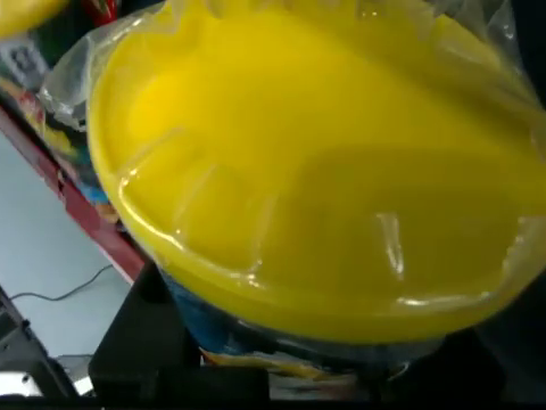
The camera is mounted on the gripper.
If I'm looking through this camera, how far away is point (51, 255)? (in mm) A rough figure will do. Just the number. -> 1215
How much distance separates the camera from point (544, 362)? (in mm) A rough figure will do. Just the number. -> 290
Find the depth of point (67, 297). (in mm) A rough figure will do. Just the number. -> 1163
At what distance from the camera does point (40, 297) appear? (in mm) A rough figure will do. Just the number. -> 1158
